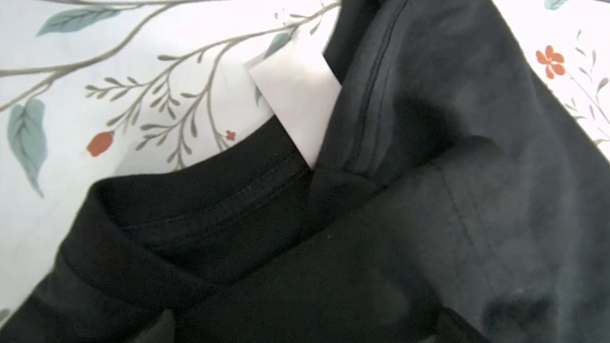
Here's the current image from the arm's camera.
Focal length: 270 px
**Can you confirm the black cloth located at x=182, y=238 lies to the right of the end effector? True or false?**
false

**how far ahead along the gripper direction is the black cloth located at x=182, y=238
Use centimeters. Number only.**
1.9

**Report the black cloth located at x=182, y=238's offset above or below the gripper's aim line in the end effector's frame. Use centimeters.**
up by 2.2

